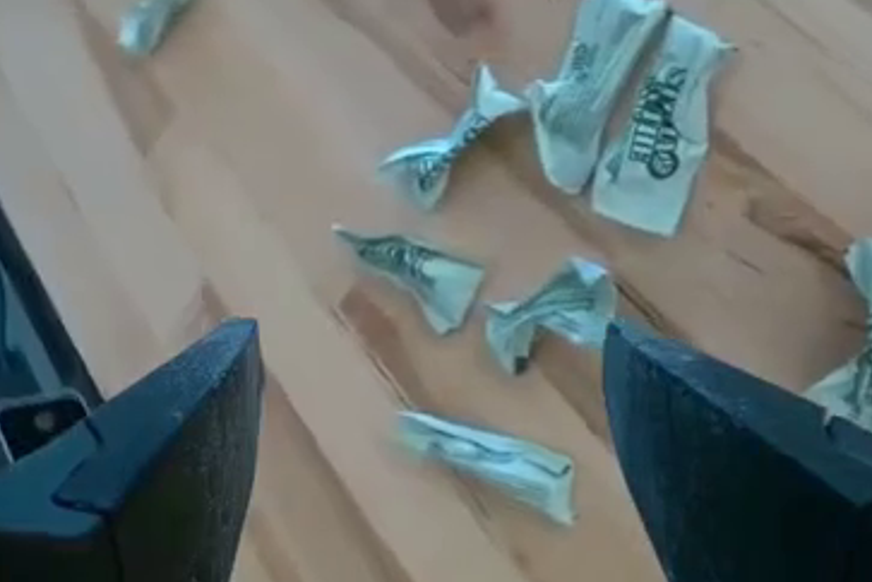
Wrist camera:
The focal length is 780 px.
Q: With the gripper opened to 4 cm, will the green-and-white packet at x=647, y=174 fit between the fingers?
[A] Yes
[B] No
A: [A]
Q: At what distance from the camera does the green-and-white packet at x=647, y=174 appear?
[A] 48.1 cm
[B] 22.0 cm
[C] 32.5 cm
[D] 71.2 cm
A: [B]
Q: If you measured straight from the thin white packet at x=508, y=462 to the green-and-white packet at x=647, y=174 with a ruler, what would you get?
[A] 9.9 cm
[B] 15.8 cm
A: [A]
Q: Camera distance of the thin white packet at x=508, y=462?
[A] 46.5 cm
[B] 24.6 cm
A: [B]
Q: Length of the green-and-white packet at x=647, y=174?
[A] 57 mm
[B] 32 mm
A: [A]
